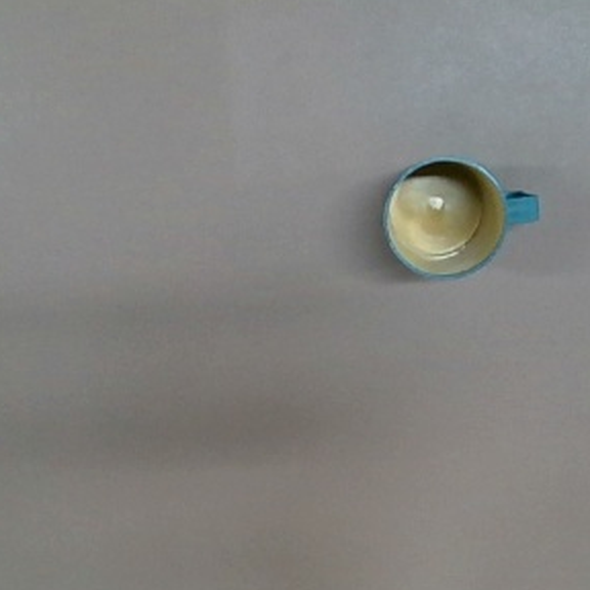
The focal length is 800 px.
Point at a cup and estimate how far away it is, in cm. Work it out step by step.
Location: (447, 216)
Edge pixels: (398, 258), (493, 175)
Size in the image = sqrt((493 - 398)^2 + (258 - 175)^2) = 126 px
Real size ≈ 9.3 cm
Distance from the camera = focal length * real size / size in the image = 800 * 9.3 / 126 = 59.0 cm
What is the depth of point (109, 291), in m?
0.651
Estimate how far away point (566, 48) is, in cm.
58.5
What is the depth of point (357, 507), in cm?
68.1
